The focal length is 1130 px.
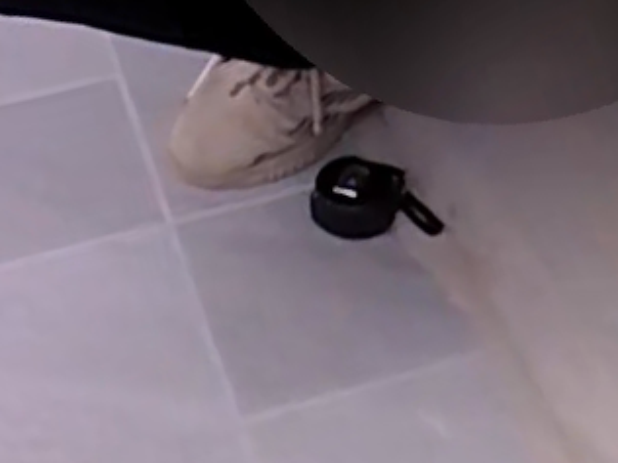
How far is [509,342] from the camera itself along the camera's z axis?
0.772 m

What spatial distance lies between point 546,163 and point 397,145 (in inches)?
4.64

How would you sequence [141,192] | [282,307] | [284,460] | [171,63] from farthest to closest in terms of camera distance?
[171,63]
[141,192]
[282,307]
[284,460]

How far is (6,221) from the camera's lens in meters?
0.879

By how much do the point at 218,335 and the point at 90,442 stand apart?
0.378 feet

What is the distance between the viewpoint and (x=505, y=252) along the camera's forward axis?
0.825 m

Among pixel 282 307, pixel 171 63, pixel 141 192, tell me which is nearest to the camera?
pixel 282 307

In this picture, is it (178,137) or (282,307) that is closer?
(282,307)

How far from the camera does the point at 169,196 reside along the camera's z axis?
879 mm

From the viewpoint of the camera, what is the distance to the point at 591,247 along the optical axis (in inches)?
32.14

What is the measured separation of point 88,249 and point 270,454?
229 mm

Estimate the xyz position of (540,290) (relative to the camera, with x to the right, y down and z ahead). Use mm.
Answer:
(163, 41, 799)

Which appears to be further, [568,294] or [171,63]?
[171,63]

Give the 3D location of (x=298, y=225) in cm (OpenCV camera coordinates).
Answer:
(-0.8, -0.4, 85.4)

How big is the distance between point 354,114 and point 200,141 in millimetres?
125

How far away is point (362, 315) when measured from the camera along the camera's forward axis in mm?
798

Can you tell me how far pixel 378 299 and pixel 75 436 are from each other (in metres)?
0.230

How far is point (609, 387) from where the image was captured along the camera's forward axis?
740 millimetres

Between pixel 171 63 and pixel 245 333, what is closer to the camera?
pixel 245 333

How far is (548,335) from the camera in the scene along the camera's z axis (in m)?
0.772

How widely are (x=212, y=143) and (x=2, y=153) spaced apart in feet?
0.620

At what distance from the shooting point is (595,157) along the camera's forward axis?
0.887 meters

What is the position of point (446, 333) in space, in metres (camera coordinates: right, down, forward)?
(0.095, 0.070, 0.781)
